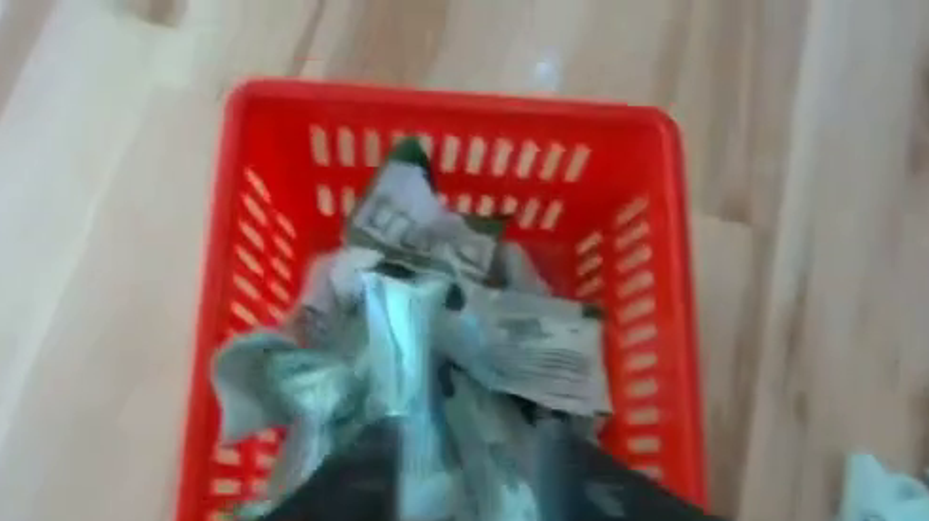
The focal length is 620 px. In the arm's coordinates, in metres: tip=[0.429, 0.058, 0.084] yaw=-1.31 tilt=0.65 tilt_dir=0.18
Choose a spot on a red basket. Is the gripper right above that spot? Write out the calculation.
Red basket: at (444, 360)
Going straight down, the gripper lands at: (452, 475)
Error right in the picture ≈ -0.002 m
Error up in the picture ≈ 0.027 m
Picture right, in the arm's axes = (cos(yaw), sin(yaw)) = (cos(-1.31), sin(-1.31)) = (0.258, -0.966)
Picture up, in the arm's axes = (-sin(yaw), cos(yaw)) = (0.966, 0.258)
Move = error right × picture right + error up × picture up = -0.002 × (0.258, -0.966) + 0.027 × (0.966, 0.258) = (0.026, 0.009) m
Target = tip + move = (0.429, 0.058) + (0.026, 0.009) = (0.455, 0.067) m
Distance to move = √(0.026² + 0.009²) = 0.028 m
Lined up (within 0.02 m)? 0.028 ≥ 0.02, so no
